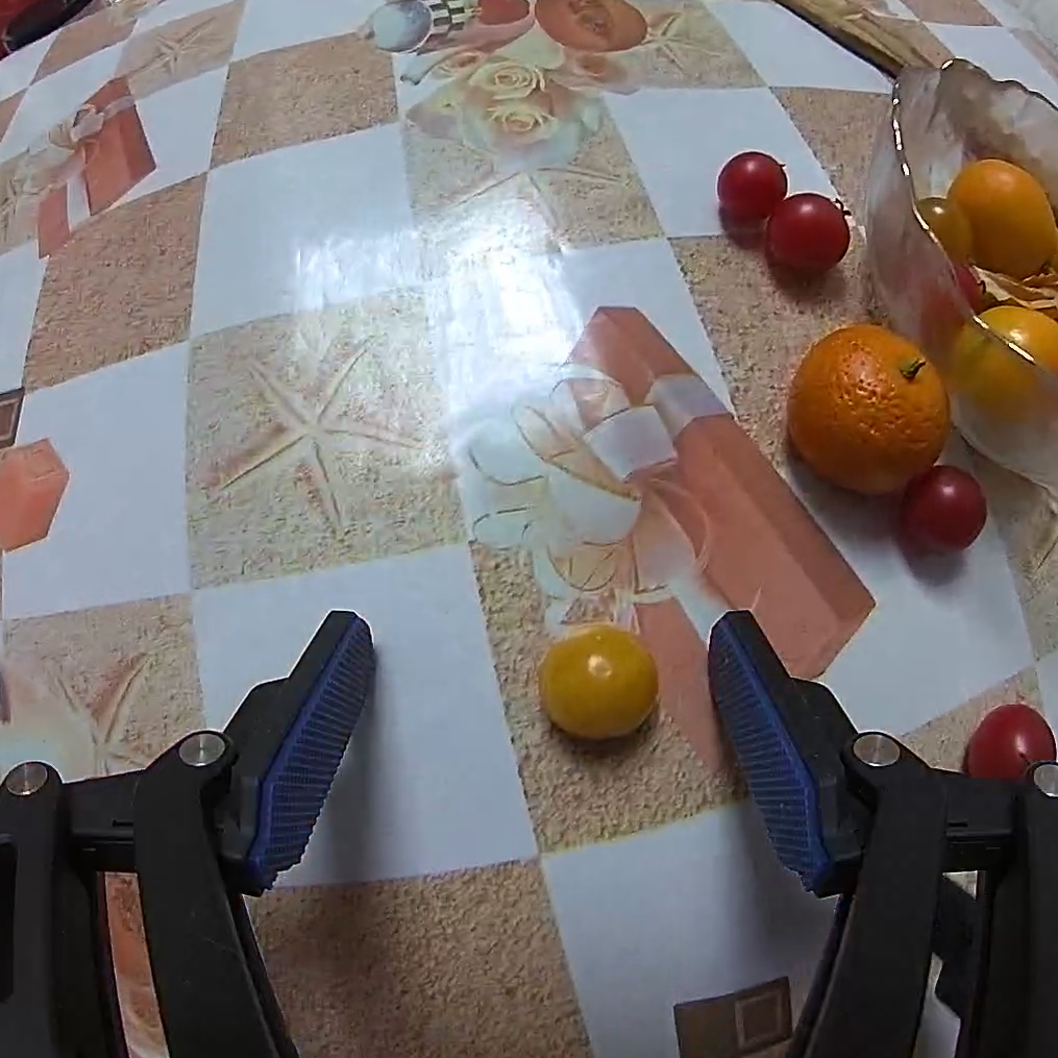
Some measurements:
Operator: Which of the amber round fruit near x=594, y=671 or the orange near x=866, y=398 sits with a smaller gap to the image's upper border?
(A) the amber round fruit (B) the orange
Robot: B
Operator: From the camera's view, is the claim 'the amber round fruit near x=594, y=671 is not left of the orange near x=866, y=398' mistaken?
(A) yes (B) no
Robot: A
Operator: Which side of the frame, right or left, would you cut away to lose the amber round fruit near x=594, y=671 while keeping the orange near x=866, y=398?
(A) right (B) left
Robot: B
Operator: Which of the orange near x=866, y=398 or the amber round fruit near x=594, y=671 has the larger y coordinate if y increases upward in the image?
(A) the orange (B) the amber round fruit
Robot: A
